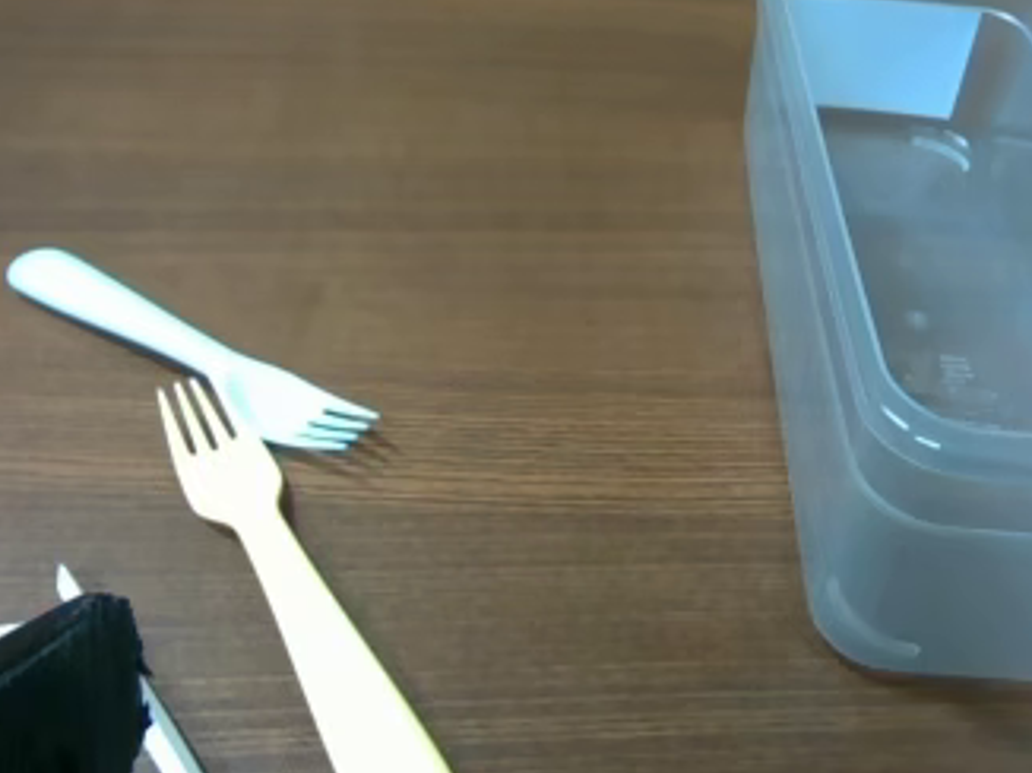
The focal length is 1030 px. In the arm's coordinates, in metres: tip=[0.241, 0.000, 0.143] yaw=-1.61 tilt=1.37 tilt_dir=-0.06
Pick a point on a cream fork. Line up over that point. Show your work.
Cream fork: at (387, 758)
Going straight down, the gripper lands: below the picture
Error right in the picture ~ -0.044 m
Error up in the picture ~ 0.065 m
Picture right, in the arm's axes = (cos(yaw), sin(yaw)) = (cos(-1.61), sin(-1.61)) = (-0.039, -0.999)
Picture up, in the arm's axes = (-sin(yaw), cos(yaw)) = (0.999, -0.039)
Move = error right * picture right + error up * picture up = -0.044 * (-0.039, -0.999) + 0.065 * (0.999, -0.039) = (0.067, 0.041) m
Target = tip + move = (0.241, 0.000) + (0.067, 0.041) = (0.308, 0.041) m
Distance to move = sqrt(0.067**2 + 0.041**2) = 0.079 m
Lined up to begin with (within 0.02 m)? 0.079 >= 0.02, so no
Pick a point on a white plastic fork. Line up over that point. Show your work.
White plastic fork: at (302, 419)
Going straight down, the gripper lands: below the picture
Error right in the picture ~ -0.090 m
Error up in the picture ~ 0.171 m
Picture right, in the arm's axes = (cos(yaw), sin(yaw)) = (cos(-1.61), sin(-1.61)) = (-0.039, -0.999)
Picture up, in the arm's axes = (-sin(yaw), cos(yaw)) = (0.999, -0.039)
Move = error right * picture right + error up * picture up = -0.090 * (-0.039, -0.999) + 0.171 * (0.999, -0.039) = (0.174, 0.083) m
Target = tip + move = (0.241, 0.000) + (0.174, 0.083) = (0.415, 0.083) m
Distance to move = sqrt(0.174**2 + 0.083**2) = 0.193 m
Lined up to begin with (within 0.02 m)? 0.193 >= 0.02, so no
